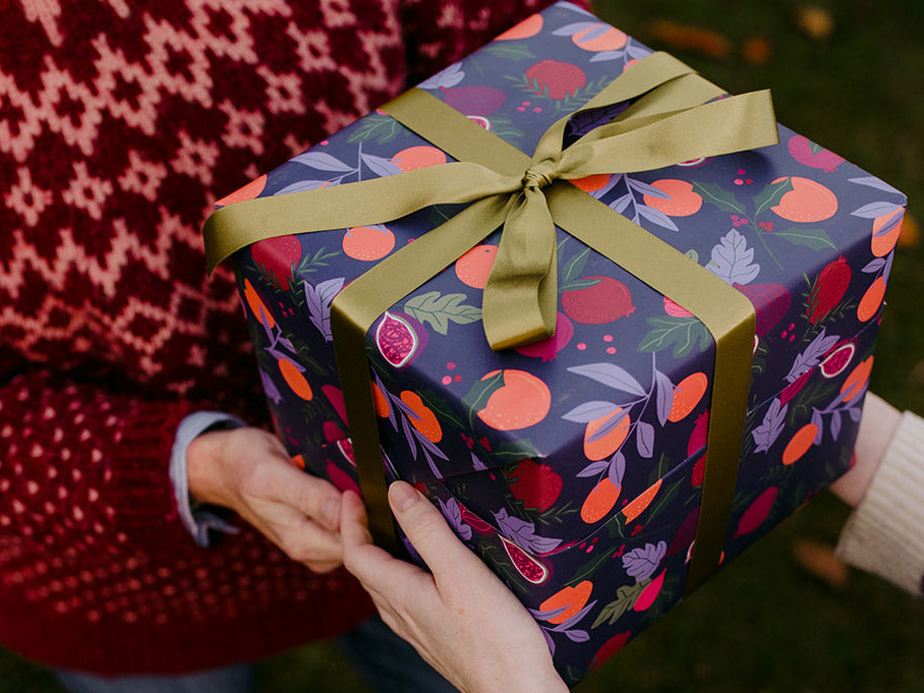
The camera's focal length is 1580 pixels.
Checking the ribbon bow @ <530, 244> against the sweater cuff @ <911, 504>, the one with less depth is the ribbon bow.
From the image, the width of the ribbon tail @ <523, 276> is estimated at 4 cm.
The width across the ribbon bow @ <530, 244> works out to 29 cm.
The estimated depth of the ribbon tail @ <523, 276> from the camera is 83 cm.
